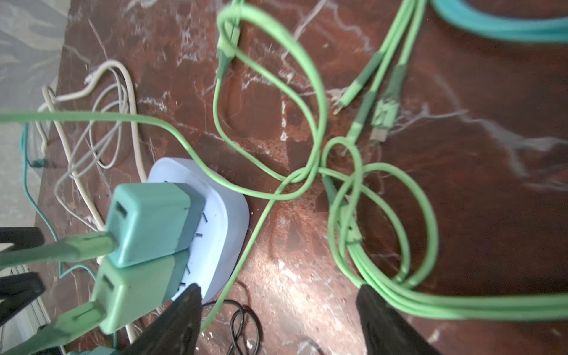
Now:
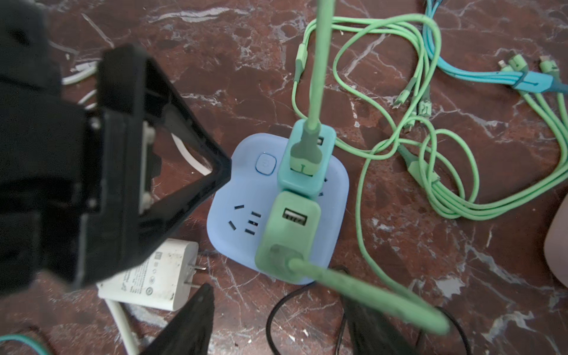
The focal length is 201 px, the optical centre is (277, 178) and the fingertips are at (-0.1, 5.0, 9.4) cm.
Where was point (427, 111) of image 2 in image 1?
[385, 120]
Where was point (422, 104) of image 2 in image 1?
[380, 107]
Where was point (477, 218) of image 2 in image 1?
[405, 310]
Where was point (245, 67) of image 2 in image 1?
[184, 61]
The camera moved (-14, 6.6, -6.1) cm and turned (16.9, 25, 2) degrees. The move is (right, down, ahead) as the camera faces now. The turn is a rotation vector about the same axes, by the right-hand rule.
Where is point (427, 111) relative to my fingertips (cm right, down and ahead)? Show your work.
In image 1: (385, 120)
Lens distortion: small
Corrected for the turn = (385, 120) rotated by (-16.9, -25, -2) degrees = (285, 183)
Parallax in x = 285 - 427 = -142 px
Pixels from centre = 285 - 277 = 8 px
Depth = (focal length × move right - pixels from centre × move ahead) / parallax = (201 × (-14) - 8 × (-6.1)) / (-142) = (-2814 - (-48.8)) / (-142) = -2765.2 / (-142) = 19.5 cm
Right of the camera ≈ 14.8 cm
Down from the camera ≈ -6.1 cm
Offset = (right, down, depth) - fingertips = (14.8, -6.1, 19.5) - (-0.1, 5.0, 9.4) = (14.9, -11.1, 10.1) cm
Would closing now pinch that exact spot? no
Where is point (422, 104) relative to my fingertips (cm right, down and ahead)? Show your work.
In image 1: (380, 107)
Lens distortion: small
Corrected for the turn = (380, 107) rotated by (-16.9, -25, -2) degrees = (280, 172)
Parallax in x = 280 - 422 = -142 px
Pixels from centre = 280 - 277 = 3 px
Depth = (focal length × move right - pixels from centre × move ahead) / parallax = (201 × (-14) - 3 × (-6.1)) / (-142) = (-2814 - (-18.3)) / (-142) = -2795.7 / (-142) = 19.7 cm
Right of the camera ≈ 14.4 cm
Down from the camera ≈ -6.8 cm
Offset = (right, down, depth) - fingertips = (14.4, -6.8, 19.7) - (-0.1, 5.0, 9.4) = (14.5, -11.8, 10.3) cm
Would closing now pinch that exact spot? no
